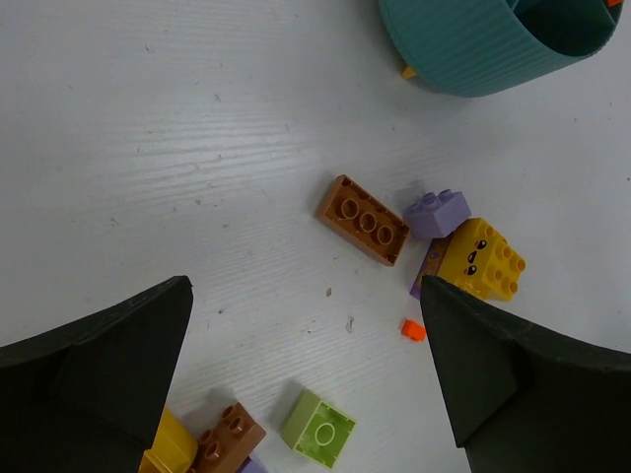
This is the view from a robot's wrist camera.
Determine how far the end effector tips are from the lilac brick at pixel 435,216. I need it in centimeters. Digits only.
13.7
